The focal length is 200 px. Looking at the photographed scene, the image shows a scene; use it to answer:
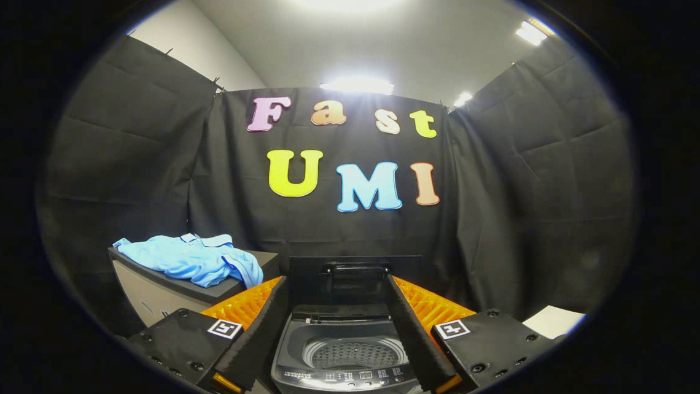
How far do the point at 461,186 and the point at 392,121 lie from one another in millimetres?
680

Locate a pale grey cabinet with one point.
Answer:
(156,297)

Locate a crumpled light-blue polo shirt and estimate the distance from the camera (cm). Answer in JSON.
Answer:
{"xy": [199, 259], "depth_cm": 28.5}

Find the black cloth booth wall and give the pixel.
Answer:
(533, 173)

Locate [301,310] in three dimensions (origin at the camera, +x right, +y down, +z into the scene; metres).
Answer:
(-0.140, 0.383, 0.489)

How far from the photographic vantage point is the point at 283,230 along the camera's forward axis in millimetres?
1023

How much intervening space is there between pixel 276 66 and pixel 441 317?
2934mm

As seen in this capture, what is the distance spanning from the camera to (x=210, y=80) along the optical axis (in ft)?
3.11

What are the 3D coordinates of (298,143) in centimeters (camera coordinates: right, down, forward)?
(-31.0, -37.7, 116.0)

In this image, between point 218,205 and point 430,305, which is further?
point 218,205

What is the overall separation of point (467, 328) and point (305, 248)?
102.6cm

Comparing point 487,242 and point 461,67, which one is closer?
point 487,242

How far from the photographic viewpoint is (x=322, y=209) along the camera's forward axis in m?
1.07

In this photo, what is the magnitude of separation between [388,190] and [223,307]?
3.566 ft

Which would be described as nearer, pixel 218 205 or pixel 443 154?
pixel 218 205

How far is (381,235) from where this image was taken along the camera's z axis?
1064mm

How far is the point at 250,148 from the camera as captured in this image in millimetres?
1076

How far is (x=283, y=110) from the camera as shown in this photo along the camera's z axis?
46.98 inches

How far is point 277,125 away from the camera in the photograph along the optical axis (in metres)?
1.16

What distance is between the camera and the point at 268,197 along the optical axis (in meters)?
1.05
